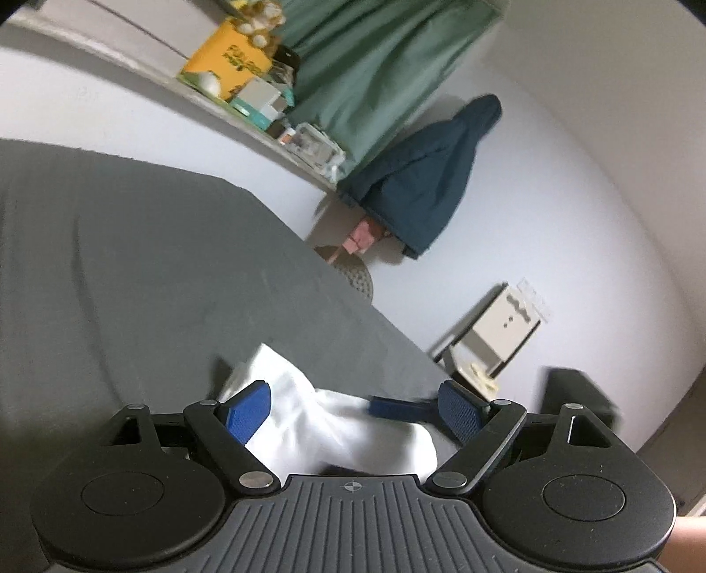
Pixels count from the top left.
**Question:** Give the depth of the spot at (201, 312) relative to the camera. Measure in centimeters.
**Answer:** 28.4 cm.

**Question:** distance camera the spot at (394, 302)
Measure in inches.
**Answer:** 79.6 in.

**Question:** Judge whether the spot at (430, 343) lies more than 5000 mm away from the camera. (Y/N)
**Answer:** N.

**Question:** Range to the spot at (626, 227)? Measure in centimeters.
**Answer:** 164.2 cm.

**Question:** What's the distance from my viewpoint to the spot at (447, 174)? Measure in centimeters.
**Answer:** 150.1 cm.

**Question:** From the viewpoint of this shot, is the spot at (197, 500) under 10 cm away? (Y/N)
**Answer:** Y.

